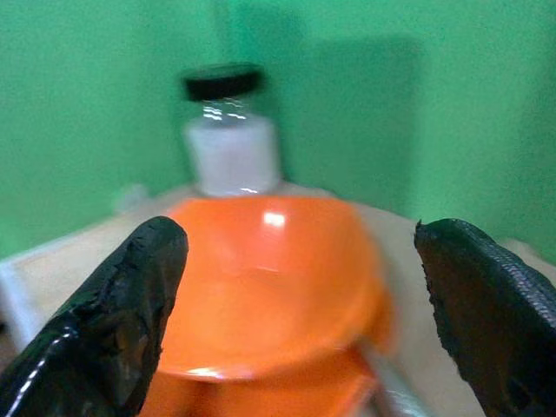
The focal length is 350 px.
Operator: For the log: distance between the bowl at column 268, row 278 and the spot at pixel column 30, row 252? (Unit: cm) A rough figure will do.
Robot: approx 29 cm
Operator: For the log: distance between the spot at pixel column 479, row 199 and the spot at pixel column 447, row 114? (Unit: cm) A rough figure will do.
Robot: approx 8 cm
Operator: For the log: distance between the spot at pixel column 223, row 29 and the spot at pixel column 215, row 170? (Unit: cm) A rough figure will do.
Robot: approx 19 cm
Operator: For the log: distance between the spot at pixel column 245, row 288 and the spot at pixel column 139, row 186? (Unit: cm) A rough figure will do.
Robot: approx 24 cm
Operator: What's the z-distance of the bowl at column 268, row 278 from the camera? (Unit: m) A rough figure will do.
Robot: That's 0.29 m.
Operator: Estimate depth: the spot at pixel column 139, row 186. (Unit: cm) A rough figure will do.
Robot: Around 45 cm.
